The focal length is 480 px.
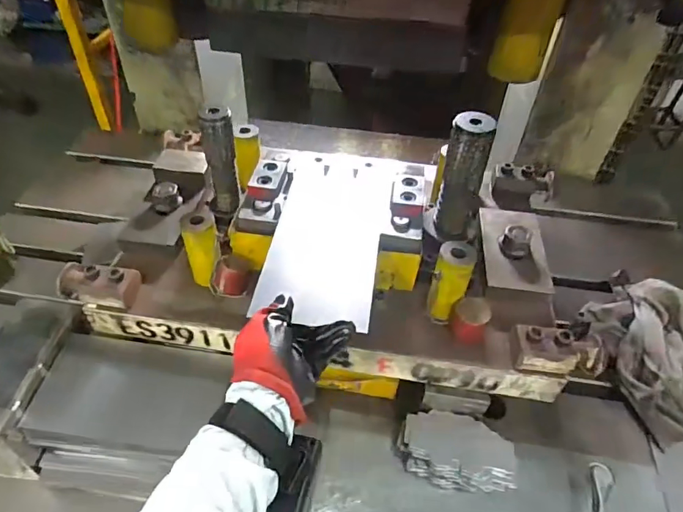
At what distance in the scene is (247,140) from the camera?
0.714 metres

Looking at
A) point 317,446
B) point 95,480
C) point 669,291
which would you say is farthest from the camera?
point 669,291

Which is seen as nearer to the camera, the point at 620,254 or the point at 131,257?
the point at 131,257

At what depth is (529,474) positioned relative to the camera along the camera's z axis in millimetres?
599

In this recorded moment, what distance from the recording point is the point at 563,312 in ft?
2.765

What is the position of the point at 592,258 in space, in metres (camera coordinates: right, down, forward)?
(0.532, 0.005, 1.043)

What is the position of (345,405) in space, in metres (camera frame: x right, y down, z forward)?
(0.005, 0.200, 0.645)

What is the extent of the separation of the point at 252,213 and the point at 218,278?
0.090 metres

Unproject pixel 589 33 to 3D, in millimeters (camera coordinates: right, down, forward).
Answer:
(422, -380, 840)

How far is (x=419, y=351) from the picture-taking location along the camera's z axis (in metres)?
0.572

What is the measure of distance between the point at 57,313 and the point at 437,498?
506 millimetres

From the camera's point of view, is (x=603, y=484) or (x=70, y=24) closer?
(x=603, y=484)

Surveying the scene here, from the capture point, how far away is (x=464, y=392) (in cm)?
58.4

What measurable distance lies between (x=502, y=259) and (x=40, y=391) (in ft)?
1.880

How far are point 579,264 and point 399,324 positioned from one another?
638mm

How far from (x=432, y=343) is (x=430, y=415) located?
88 millimetres

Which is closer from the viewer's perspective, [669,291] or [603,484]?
[603,484]

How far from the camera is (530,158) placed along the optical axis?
1.017m

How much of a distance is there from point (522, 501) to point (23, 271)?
2.732ft

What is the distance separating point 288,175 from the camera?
0.632 m

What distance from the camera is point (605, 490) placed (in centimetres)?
55.0

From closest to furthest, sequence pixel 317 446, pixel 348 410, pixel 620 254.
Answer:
1. pixel 317 446
2. pixel 348 410
3. pixel 620 254

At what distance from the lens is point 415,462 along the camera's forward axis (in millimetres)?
569
